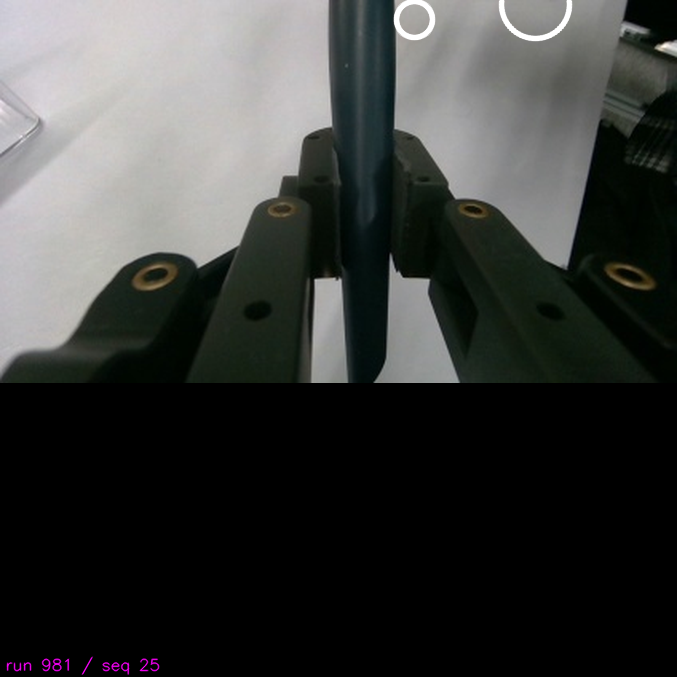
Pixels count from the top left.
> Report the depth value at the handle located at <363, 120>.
about 3.5 inches
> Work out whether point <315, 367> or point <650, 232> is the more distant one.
point <650, 232>
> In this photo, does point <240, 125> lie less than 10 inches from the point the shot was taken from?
yes
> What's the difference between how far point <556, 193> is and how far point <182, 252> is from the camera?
about 1.4 inches
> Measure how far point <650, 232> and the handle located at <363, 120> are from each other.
about 12.3 inches
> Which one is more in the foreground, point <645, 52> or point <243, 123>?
point <243, 123>
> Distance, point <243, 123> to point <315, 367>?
about 5.5 inches
